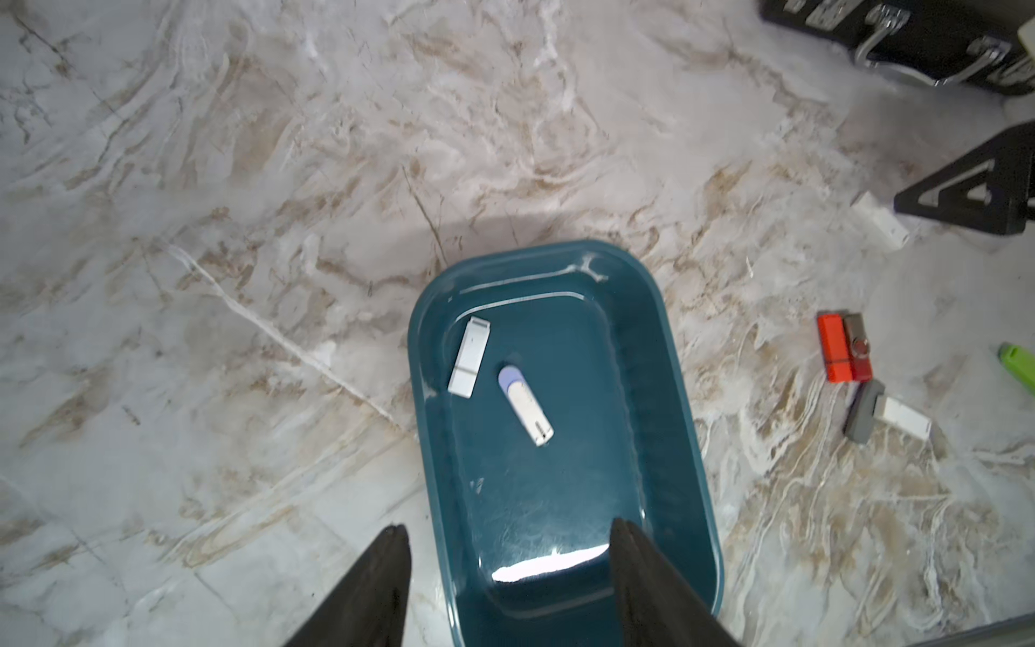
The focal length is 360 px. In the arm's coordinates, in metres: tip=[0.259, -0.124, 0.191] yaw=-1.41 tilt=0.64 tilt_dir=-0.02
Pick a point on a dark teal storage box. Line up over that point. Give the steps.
Dark teal storage box: at (559, 492)
Where the gripper would land: (480, 445)
Error right in the picture ~ 0.059 m
Error up in the picture ~ -0.034 m
Picture right, in the arm's axes = (cos(yaw), sin(yaw)) = (cos(-1.41), sin(-1.41)) = (0.160, -0.987)
Picture up, in the arm's axes = (-sin(yaw), cos(yaw)) = (0.987, 0.160)
Move = error right * picture right + error up * picture up = 0.059 * (0.160, -0.987) + (-0.034) * (0.987, 0.160) = (-0.024, -0.064) m
Target = tip + move = (0.259, -0.124) + (-0.024, -0.064) = (0.235, -0.188) m
Distance to move = sqrt((-0.024)**2 + (-0.064)**2) = 0.068 m
Lined up before the move (within 0.02 m)? 0.068 >= 0.02, so no
